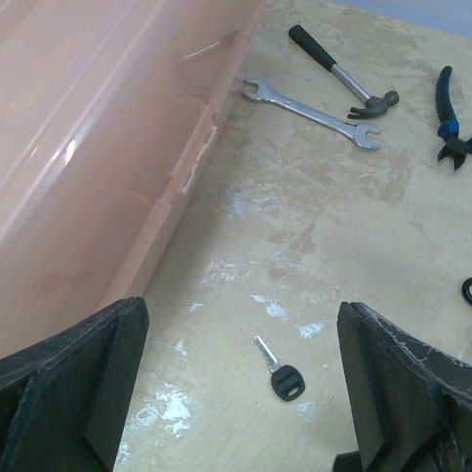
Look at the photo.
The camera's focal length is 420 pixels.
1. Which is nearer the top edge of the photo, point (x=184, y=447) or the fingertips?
The fingertips are closer to the top edge than point (x=184, y=447).
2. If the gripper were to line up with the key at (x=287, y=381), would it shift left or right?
Right, judging by the image.
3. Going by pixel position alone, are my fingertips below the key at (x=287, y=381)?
No.
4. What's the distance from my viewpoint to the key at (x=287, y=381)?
Maybe 366 mm.
